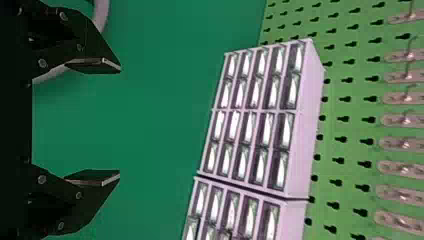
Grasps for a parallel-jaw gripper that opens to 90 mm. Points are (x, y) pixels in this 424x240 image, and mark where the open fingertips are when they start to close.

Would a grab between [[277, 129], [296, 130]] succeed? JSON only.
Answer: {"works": true}

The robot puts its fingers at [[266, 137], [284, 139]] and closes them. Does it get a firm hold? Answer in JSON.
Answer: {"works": false, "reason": "finger_hits_object"}

